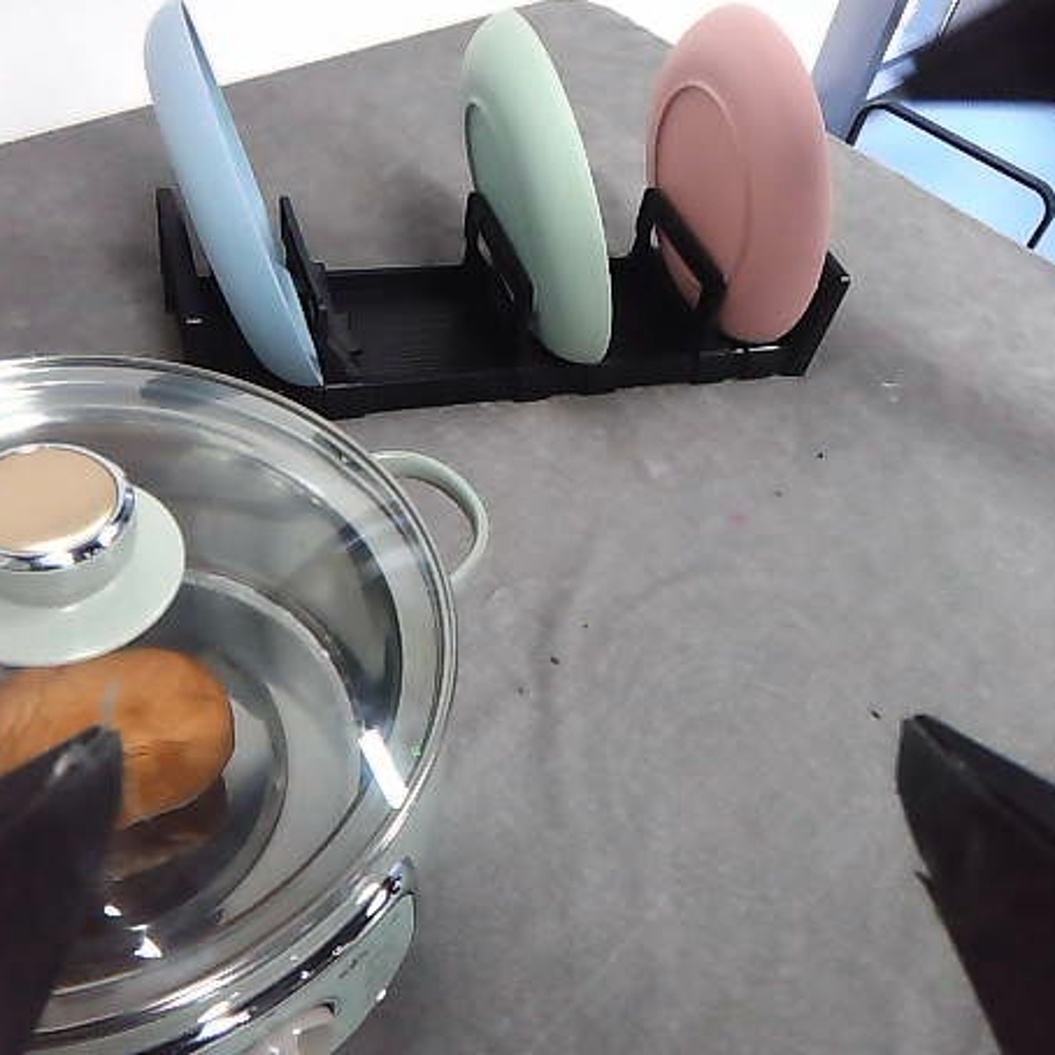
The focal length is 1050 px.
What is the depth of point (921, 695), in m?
0.552
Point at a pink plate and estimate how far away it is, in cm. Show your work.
Position in the image: (735, 126)
Edges: (738, 5), (738, 338)
Size in the image = 338 − 5 = 333 px
Real size ≈ 19.1 cm
Depth = focal length × real size / size in the image = 1050 × 19.1 / 333 = 60.2 cm
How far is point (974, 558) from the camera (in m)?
0.634
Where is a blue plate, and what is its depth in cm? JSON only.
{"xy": [203, 142], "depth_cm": 46.8}
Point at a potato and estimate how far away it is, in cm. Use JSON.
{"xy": [156, 695], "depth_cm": 36.0}
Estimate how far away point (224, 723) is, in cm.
37.1
